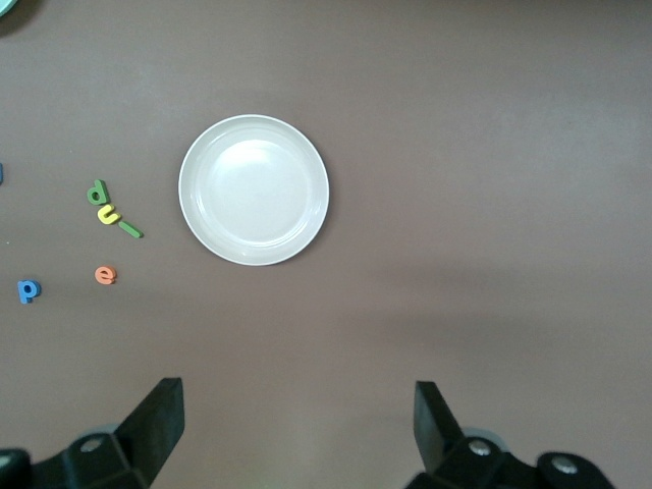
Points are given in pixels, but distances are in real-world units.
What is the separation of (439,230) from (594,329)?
290mm

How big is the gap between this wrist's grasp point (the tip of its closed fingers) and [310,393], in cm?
47.3

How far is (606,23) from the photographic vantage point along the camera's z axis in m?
0.513

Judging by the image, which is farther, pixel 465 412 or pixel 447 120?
pixel 465 412

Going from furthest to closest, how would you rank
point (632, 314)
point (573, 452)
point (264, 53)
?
point (573, 452) > point (632, 314) > point (264, 53)

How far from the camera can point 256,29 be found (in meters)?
0.506

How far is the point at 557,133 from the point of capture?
1.769 feet

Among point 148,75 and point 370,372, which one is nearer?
point 148,75

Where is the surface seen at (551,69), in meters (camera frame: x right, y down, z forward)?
(0.299, -0.236, 0.523)

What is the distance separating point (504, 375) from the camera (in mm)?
605

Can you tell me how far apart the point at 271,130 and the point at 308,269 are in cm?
19.7

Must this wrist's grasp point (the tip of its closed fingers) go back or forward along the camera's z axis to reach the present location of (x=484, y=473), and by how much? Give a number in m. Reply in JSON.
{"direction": "back", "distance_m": 0.069}

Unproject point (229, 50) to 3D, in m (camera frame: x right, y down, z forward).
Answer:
(-0.129, -0.255, 0.510)

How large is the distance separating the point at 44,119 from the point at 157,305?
29.1 cm

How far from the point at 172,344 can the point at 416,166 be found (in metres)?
0.440

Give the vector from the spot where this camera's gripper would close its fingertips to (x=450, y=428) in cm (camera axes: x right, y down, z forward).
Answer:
(4.7, -0.6, -4.9)

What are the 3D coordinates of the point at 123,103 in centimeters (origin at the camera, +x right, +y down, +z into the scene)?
(-27.3, -19.0, 52.1)

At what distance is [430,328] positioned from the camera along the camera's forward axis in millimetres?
588

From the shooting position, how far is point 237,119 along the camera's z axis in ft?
1.671

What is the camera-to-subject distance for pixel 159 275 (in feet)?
1.859

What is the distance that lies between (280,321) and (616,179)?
52.2 centimetres

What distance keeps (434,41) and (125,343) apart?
61.1cm

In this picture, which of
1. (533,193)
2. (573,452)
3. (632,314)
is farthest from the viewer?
(573,452)

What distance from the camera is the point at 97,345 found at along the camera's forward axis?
1.922 ft

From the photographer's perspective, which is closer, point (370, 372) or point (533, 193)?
point (533, 193)

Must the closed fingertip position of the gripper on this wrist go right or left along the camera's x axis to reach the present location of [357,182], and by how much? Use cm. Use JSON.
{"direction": "right", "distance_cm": 5.0}

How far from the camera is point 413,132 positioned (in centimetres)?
53.5
